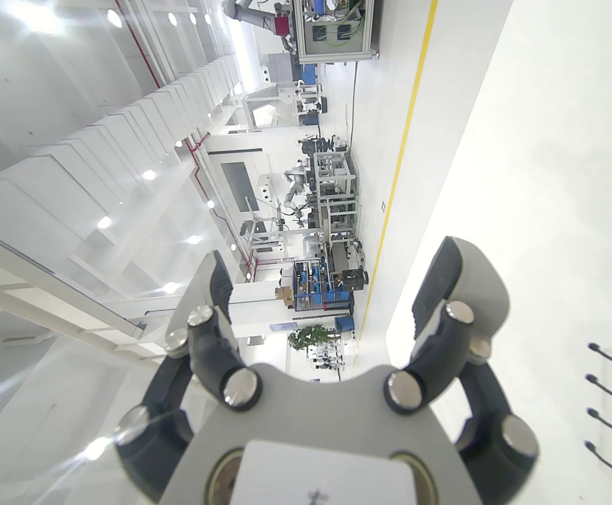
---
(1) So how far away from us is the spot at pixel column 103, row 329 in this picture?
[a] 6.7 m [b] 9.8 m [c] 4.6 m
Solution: c
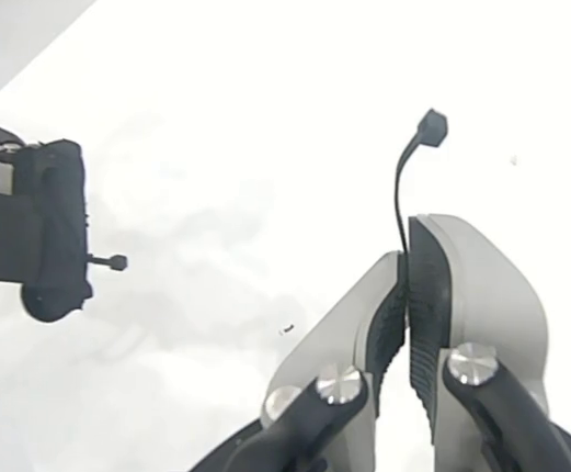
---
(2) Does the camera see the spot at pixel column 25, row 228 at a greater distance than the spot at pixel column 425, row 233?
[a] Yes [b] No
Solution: a
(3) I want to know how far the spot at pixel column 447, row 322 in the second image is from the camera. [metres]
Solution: 0.1 m
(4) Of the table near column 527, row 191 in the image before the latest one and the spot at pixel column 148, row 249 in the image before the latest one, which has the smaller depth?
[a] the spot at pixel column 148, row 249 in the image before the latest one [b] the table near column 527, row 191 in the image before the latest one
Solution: b
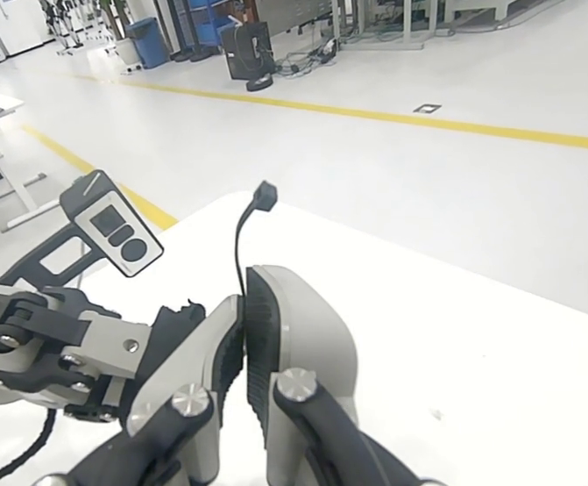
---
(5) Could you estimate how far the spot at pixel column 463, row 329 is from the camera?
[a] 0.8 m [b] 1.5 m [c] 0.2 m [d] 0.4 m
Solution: d
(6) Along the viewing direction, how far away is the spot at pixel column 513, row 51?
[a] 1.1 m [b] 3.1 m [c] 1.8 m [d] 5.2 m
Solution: b
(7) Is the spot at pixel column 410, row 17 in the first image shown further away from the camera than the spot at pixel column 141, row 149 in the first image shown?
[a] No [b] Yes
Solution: a
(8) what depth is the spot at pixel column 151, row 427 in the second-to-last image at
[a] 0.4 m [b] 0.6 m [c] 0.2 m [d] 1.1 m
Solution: a
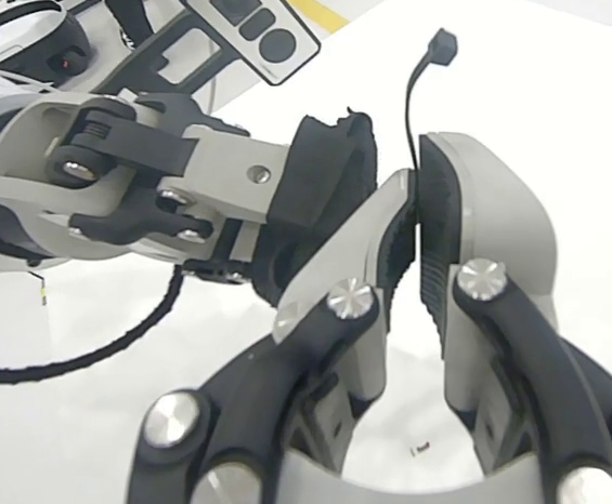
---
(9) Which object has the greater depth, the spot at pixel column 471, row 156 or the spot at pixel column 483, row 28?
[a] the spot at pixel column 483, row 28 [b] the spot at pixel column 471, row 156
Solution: a
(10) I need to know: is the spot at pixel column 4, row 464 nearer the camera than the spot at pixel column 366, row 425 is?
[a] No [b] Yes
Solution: a
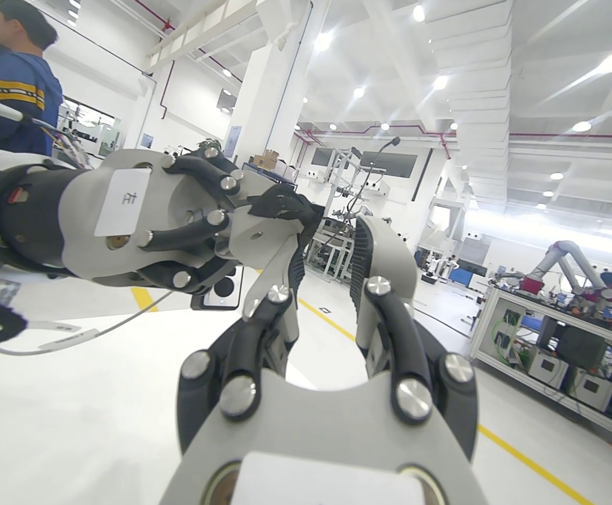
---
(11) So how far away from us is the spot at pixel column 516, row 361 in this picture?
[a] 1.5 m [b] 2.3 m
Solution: b
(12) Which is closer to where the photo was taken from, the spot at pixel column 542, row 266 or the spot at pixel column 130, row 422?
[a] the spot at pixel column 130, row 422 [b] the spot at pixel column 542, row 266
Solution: a
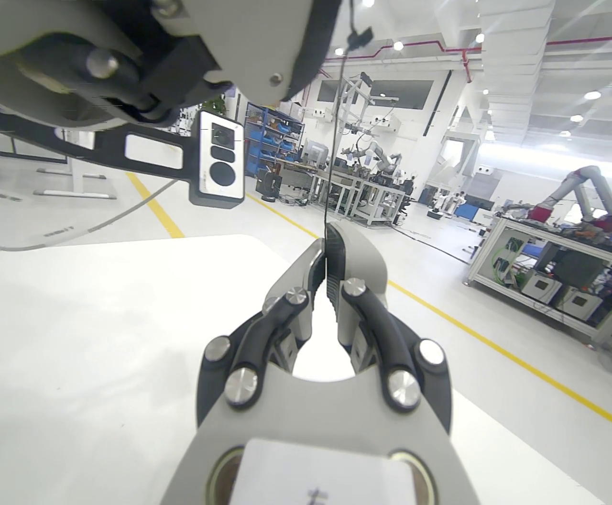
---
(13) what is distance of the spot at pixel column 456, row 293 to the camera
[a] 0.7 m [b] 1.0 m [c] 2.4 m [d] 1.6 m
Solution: c
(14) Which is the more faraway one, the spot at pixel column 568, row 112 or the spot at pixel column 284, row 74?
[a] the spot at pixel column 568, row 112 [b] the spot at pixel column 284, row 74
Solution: a
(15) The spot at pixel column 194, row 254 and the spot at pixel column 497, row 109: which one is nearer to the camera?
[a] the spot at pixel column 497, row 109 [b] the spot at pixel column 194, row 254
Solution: b
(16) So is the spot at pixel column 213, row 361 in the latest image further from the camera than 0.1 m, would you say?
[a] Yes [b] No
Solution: b
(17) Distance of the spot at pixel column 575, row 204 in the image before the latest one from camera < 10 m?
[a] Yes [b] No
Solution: a
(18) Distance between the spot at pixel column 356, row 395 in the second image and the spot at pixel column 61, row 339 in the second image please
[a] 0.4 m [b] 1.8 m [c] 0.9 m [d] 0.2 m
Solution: a
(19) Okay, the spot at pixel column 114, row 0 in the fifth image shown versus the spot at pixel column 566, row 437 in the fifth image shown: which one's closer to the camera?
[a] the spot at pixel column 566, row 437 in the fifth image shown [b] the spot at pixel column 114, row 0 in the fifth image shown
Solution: a
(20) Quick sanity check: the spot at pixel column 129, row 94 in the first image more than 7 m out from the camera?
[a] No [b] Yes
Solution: a
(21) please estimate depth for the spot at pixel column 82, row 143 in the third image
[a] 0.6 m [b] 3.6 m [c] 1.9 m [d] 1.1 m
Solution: b
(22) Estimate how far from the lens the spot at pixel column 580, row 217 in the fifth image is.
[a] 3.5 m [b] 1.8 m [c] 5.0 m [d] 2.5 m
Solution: c
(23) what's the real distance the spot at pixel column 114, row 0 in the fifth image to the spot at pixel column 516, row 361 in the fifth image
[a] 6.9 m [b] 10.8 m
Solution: b
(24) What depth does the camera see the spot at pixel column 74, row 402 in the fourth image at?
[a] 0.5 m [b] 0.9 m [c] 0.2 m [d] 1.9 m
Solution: a
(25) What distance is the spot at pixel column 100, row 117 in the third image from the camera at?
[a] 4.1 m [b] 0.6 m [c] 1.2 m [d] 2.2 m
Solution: a
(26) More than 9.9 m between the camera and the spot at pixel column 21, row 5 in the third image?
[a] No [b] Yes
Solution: a
